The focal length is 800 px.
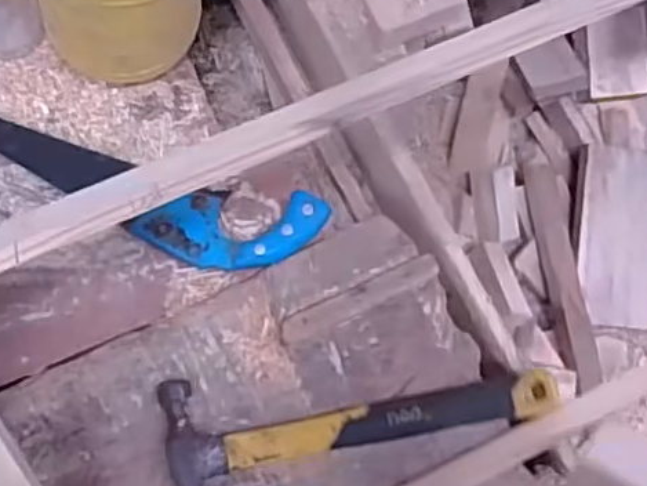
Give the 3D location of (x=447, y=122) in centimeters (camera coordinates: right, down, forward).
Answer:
(19.4, -19.2, 129.2)

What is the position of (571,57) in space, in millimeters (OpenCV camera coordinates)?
(366, -276, 1228)

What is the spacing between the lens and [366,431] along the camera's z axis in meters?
0.673

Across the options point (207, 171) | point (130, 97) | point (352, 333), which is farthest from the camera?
point (130, 97)

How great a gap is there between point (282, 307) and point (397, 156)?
0.216 m

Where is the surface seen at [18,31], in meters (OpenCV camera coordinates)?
(-0.298, -0.207, 0.754)

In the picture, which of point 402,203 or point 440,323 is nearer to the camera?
point 440,323

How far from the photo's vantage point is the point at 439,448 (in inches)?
27.69

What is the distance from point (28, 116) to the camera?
772mm

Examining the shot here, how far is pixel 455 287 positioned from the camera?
811mm

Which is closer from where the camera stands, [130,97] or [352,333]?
[352,333]

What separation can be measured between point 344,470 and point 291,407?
68 mm

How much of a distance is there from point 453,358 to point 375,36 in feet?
1.191

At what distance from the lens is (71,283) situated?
730 mm

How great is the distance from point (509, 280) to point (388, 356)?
0.510 metres

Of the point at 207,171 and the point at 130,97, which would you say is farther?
the point at 130,97

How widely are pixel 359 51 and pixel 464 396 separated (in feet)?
1.295

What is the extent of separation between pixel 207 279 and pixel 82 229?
13.65 inches

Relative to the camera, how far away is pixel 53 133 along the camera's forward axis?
77.1cm

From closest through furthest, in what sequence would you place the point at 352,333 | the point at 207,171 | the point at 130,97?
the point at 207,171 → the point at 352,333 → the point at 130,97

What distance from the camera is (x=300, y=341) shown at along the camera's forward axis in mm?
707

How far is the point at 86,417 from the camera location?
668 mm

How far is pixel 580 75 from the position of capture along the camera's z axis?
1.237 meters
